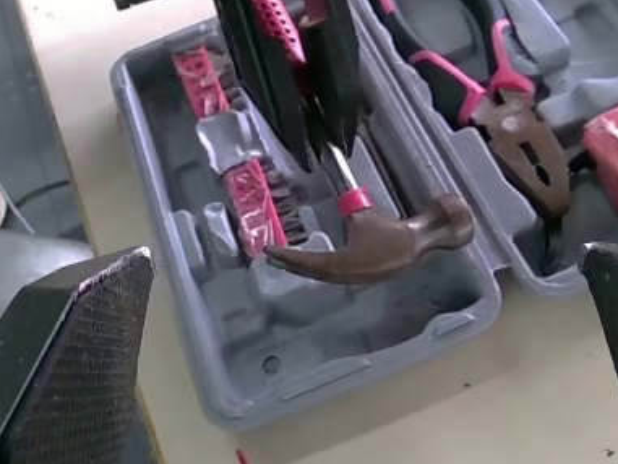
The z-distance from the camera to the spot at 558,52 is 29 centimeters.
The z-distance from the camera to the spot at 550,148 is 26 centimeters.
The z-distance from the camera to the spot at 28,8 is 39 centimeters.
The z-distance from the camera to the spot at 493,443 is 23 centimeters.
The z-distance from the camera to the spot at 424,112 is 28 centimeters.
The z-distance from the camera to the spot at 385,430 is 24 centimeters.
